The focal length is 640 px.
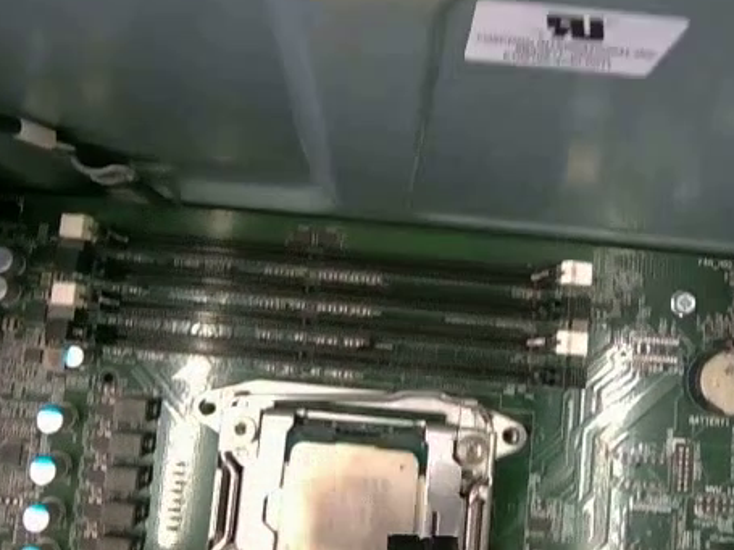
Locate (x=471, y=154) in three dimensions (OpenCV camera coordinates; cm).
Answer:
(2.4, -2.7, 14.7)

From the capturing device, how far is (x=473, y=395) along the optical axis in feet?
0.64

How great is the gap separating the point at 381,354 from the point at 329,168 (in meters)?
0.06

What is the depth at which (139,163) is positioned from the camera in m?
0.19

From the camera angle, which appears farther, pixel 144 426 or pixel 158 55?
pixel 144 426

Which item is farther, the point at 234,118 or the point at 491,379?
the point at 491,379

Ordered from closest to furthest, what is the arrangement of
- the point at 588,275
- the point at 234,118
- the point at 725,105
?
the point at 725,105 → the point at 234,118 → the point at 588,275

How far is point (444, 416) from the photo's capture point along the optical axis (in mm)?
193

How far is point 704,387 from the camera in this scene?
19.0 centimetres

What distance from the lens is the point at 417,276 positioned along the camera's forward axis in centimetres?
20.1

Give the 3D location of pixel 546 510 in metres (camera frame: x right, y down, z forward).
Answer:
(0.055, 0.072, 0.190)

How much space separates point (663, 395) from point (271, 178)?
0.14 metres

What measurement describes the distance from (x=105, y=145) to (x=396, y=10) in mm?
110

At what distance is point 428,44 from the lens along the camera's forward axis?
0.10m

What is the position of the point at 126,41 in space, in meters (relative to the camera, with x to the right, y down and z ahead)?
(-0.043, -0.041, 0.117)

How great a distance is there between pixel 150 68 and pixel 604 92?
0.08 meters

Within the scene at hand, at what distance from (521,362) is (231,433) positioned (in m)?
0.09

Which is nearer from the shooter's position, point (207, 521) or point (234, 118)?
point (234, 118)

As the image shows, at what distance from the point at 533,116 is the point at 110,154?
11.8 cm

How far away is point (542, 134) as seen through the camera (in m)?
0.13

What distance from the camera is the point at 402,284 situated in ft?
0.66

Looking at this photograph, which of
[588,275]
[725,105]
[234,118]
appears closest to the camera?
[725,105]

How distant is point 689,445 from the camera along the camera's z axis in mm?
193
